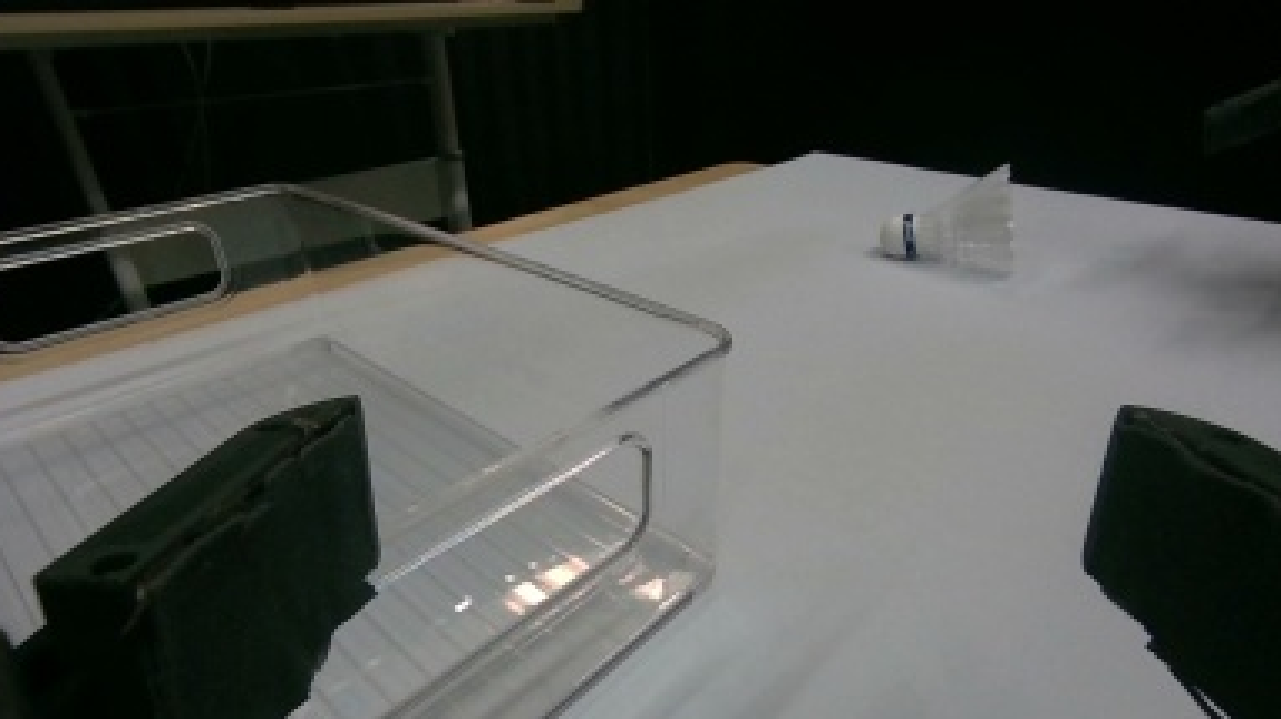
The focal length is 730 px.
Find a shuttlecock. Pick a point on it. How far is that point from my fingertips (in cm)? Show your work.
Where the fingertips would meet: at (724, 450), depth ≈ 11.4 cm
Shuttlecock: at (954, 229), depth ≈ 44.8 cm
Ahead = object depth - fingertip depth = 44.8 - 11.4 = 33.4 cm
Right of the fingertips ≈ 17.1 cm
Down from the fingertips ≈ -11.5 cm
Straight-line distance = sqrt(ahead^2 + right^2 + down^2) = sqrt(33.4^2 + 17.1^2 + (-11.5)^2) = 39.2 cm
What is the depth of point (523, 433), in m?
0.27
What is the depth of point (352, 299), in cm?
32.2
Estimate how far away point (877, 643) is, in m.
0.20
